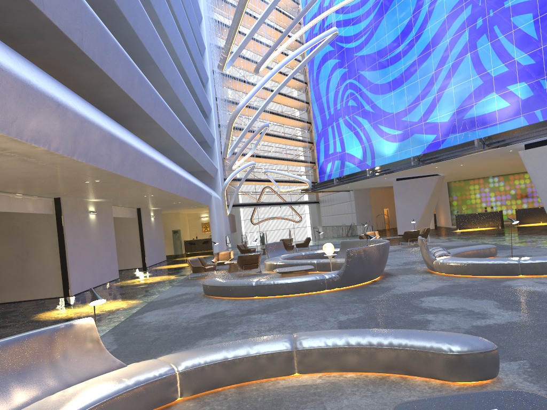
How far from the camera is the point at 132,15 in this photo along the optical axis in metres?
15.0

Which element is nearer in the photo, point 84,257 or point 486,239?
point 84,257

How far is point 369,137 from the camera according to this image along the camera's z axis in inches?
1327

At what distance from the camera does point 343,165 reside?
3783cm

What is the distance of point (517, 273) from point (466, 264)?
119 cm

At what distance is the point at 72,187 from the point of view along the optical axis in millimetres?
13983

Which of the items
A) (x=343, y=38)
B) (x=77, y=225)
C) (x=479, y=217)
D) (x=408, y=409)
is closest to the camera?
(x=408, y=409)

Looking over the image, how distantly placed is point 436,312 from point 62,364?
597cm

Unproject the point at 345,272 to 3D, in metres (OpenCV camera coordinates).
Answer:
(1.79, 1.27, 11.68)

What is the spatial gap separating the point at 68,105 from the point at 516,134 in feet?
59.0

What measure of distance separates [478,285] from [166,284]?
10.8 m

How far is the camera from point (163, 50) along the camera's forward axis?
19.1 m

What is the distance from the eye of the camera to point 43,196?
15675 millimetres

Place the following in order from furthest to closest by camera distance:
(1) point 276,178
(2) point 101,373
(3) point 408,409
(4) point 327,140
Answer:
(1) point 276,178 > (4) point 327,140 > (2) point 101,373 > (3) point 408,409

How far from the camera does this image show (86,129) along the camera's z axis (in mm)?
9343

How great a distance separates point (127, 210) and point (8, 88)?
771 inches

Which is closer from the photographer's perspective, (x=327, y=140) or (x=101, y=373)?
(x=101, y=373)

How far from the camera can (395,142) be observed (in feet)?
101

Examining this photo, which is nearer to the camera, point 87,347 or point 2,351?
point 2,351

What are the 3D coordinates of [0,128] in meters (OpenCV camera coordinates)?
(-3.81, -1.29, 6.60)

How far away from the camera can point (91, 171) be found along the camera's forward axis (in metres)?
11.1

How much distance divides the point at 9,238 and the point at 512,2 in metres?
22.9

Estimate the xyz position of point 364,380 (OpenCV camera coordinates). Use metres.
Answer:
(1.00, 1.75, 5.17)
